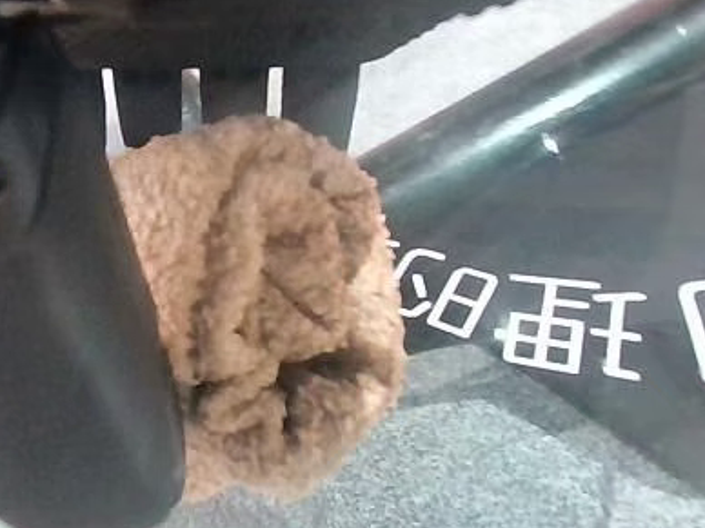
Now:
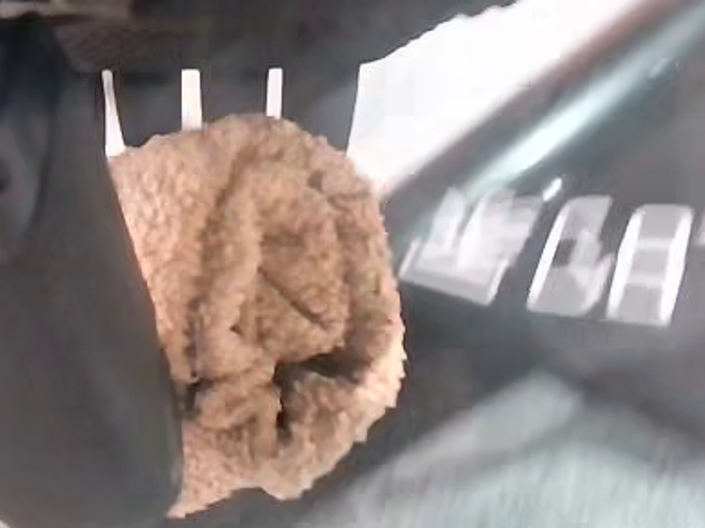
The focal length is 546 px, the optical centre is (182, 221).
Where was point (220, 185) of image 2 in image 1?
moved
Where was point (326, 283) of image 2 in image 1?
moved
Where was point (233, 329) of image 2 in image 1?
moved
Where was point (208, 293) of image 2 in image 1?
moved
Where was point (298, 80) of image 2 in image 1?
on the gripper
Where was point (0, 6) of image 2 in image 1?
on the gripper
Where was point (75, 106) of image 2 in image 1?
on the gripper
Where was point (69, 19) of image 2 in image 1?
on the gripper
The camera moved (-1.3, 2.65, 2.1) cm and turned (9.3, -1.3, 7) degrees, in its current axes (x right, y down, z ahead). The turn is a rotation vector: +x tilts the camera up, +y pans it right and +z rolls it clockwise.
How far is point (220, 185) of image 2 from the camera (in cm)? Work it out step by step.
Match in image 1: it moved, so can't triangulate
Depth: about 8.2 cm
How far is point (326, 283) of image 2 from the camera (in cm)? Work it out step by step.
Match in image 1: it moved, so can't triangulate
Depth: about 8.4 cm
